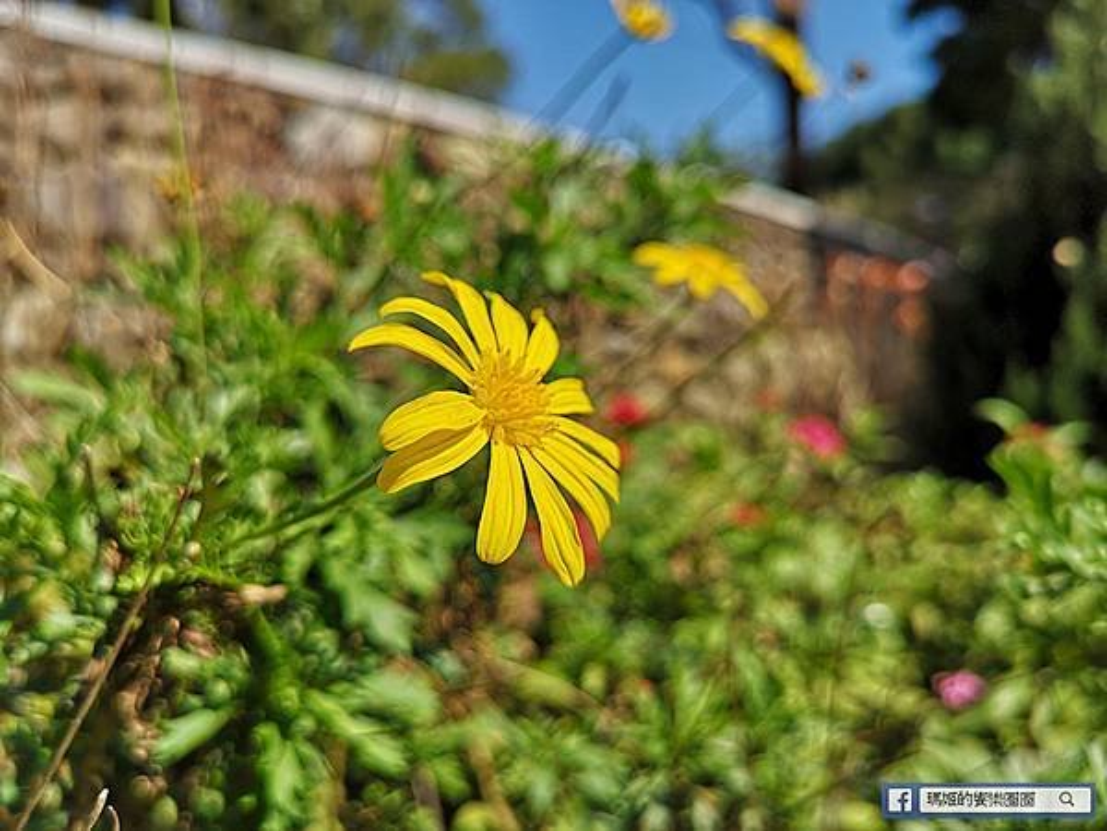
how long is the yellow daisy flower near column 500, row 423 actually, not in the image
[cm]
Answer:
Around 5 cm long.
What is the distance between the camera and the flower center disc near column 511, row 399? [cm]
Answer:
The depth is 27 cm.
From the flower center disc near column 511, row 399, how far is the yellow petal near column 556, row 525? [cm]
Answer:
Just about 2 cm.
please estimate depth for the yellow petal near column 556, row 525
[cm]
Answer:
27 cm.
